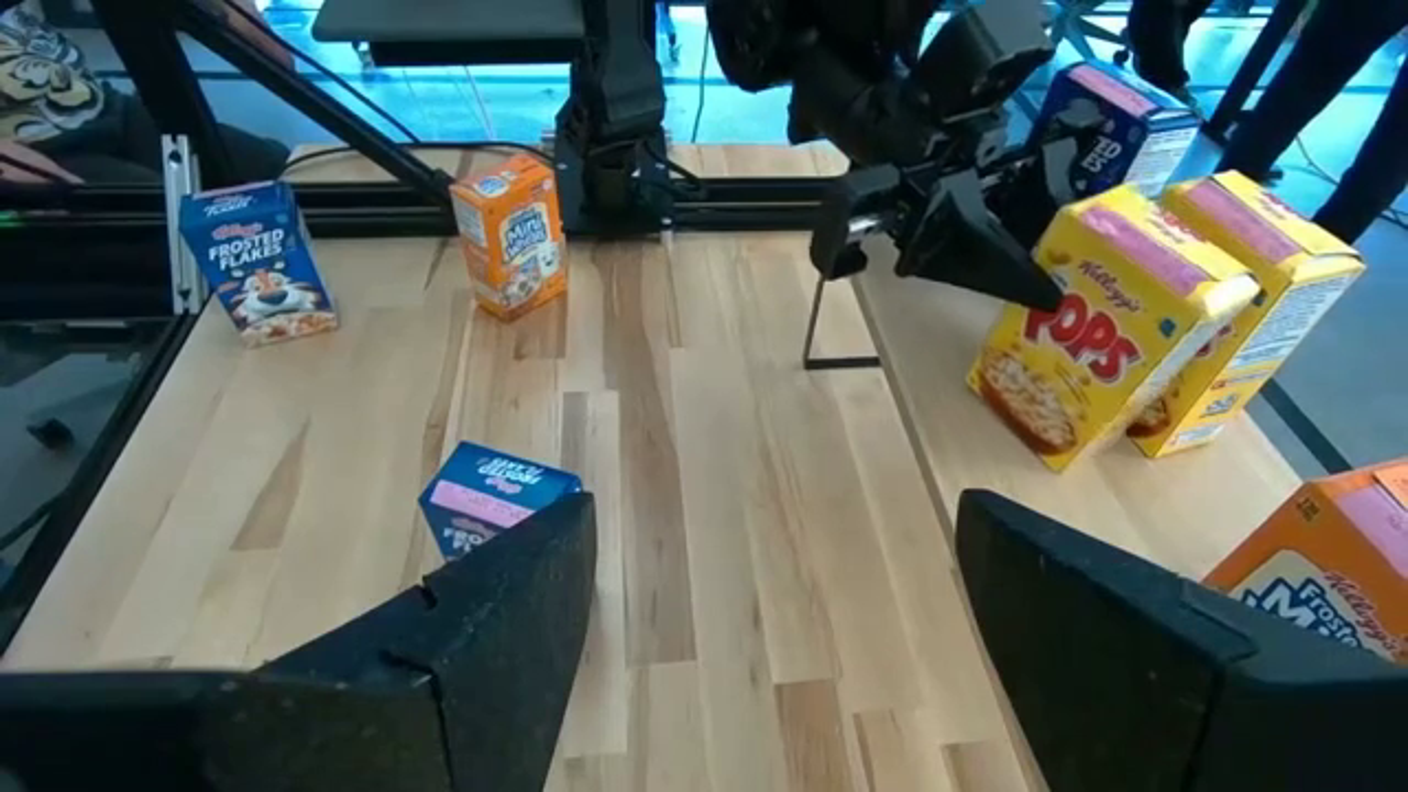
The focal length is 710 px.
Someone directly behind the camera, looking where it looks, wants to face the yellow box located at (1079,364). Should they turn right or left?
right

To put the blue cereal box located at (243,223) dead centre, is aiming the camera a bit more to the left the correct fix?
yes

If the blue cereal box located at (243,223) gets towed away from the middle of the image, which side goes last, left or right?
right

